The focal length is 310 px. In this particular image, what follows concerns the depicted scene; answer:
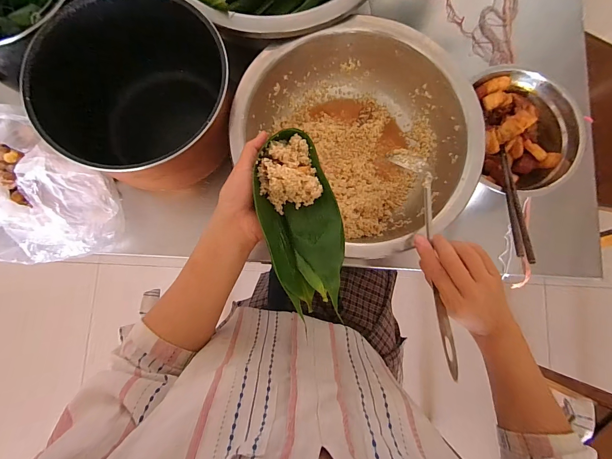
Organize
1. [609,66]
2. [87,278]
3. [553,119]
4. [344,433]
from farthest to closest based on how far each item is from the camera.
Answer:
[87,278]
[609,66]
[553,119]
[344,433]

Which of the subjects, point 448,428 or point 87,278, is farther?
point 87,278

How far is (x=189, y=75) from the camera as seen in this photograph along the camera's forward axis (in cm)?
48.3

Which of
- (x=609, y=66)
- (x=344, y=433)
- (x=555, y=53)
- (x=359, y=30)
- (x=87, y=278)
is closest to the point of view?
(x=344, y=433)

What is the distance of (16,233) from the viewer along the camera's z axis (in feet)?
1.35

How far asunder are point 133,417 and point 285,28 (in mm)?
472

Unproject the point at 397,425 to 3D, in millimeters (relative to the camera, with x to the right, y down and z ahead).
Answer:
(75, 160, 254)

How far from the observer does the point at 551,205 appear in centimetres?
56.0

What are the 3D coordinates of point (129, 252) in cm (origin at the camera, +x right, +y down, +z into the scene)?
(-28.9, 3.7, 51.1)

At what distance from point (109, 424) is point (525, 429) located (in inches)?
15.46

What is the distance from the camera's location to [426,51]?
16.85 inches

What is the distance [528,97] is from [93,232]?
67.6 centimetres

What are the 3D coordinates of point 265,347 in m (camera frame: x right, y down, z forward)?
(-0.042, 0.121, 0.322)

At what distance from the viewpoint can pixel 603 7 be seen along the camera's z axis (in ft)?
4.01

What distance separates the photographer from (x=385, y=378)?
31.1cm

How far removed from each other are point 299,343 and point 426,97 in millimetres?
390

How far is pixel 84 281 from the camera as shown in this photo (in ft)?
6.12

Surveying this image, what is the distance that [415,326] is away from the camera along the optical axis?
1.08 metres

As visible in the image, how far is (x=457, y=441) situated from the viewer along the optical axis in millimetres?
956

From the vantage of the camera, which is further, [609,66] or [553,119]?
[609,66]

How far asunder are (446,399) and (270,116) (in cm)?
102.5

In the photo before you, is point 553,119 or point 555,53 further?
point 555,53

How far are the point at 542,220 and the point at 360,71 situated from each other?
42.9 cm
